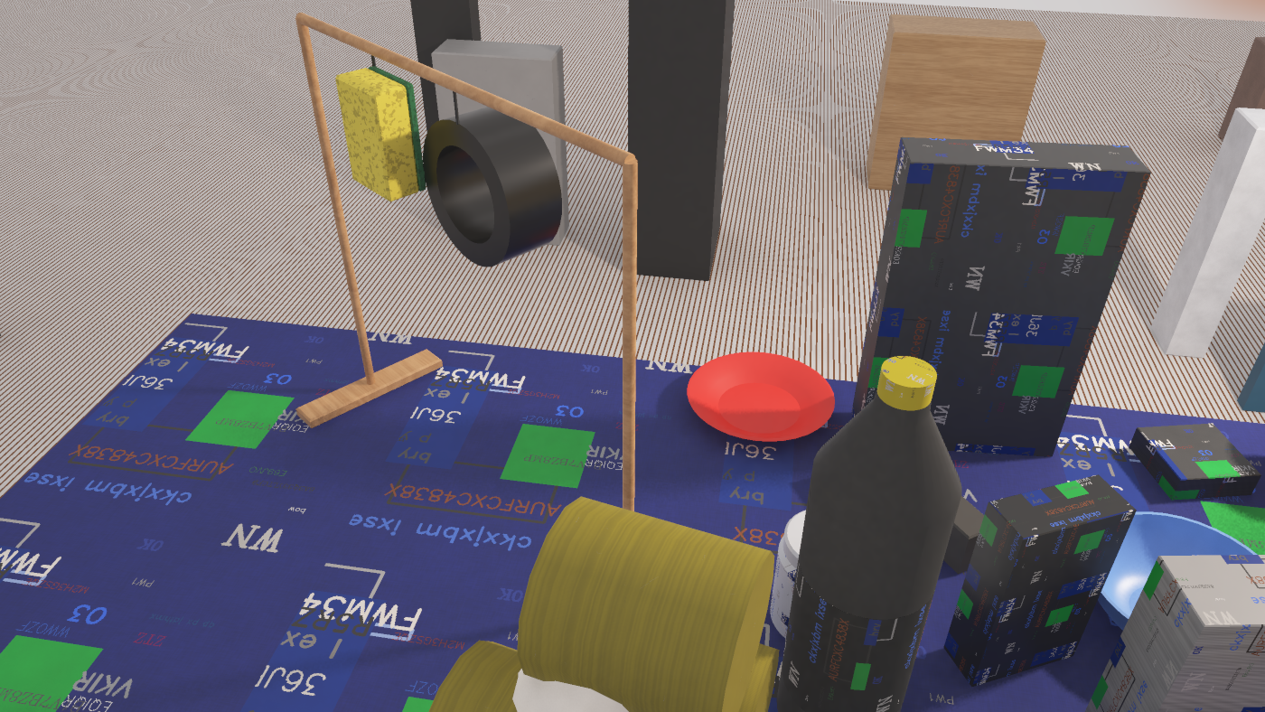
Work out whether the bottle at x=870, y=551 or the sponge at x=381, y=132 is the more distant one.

the sponge

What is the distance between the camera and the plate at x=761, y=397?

100.4 centimetres

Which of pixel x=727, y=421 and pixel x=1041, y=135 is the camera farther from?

pixel x=1041, y=135

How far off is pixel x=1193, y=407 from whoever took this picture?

207.2 centimetres

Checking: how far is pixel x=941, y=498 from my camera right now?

53.5 centimetres

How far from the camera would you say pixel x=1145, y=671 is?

59.2 centimetres

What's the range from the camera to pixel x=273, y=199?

289.8 centimetres

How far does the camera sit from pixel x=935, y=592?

79.1 centimetres

